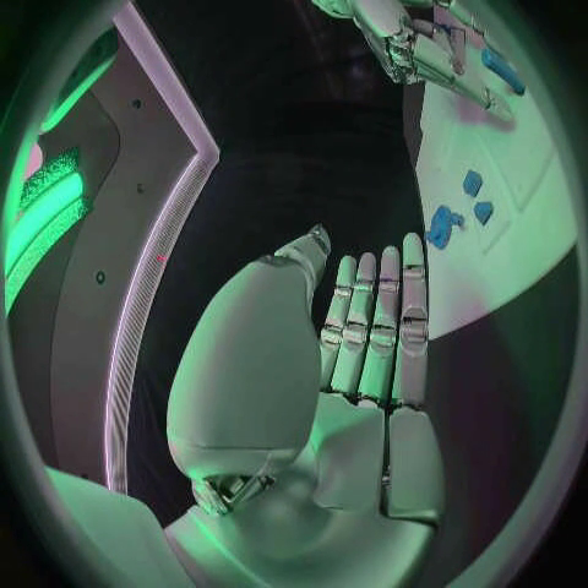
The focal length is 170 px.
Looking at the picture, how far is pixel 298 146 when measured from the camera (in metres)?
0.93

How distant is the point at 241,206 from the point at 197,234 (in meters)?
0.40

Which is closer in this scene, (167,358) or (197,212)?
(167,358)

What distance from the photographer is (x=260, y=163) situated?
1033mm

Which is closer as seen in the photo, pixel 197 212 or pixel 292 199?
pixel 292 199

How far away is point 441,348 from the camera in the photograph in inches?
7.35

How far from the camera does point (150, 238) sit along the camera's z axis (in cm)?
96.9

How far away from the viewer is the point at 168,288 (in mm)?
1023

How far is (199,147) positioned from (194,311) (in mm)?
1273

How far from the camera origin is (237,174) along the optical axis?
1.11 meters

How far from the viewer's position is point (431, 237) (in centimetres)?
22.5

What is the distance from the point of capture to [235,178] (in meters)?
1.09

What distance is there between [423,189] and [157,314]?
156.0 centimetres

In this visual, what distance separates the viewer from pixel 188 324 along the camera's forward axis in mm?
877

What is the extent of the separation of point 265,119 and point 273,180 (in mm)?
466

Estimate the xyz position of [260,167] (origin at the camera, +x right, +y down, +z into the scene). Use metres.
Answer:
(-0.248, -0.711, 1.019)

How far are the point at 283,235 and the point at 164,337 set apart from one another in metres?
0.97

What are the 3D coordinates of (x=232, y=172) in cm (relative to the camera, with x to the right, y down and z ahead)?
(-51.4, -78.8, 114.6)

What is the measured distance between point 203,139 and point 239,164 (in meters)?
0.58

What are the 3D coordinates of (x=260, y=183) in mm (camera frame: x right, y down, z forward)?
(-228, -570, 964)
